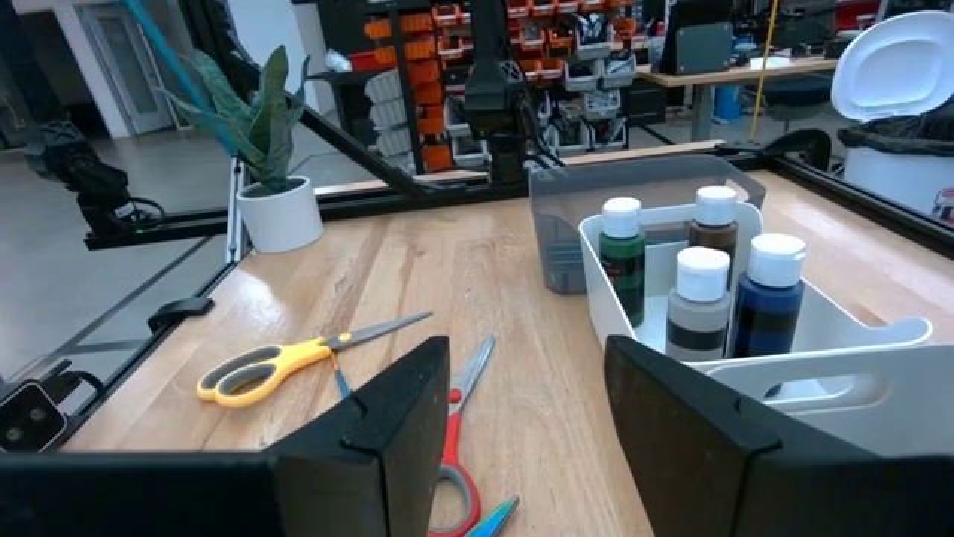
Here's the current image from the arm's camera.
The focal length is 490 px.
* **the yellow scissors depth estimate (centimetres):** 37
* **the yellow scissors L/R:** left
